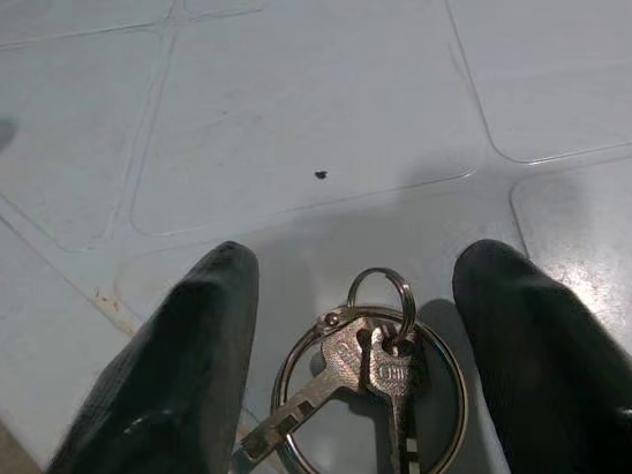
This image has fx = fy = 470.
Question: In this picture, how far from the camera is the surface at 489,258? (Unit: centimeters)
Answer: 9.6 cm

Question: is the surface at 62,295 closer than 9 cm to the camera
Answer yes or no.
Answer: no

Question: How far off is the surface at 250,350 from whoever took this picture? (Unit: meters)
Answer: 0.100 m

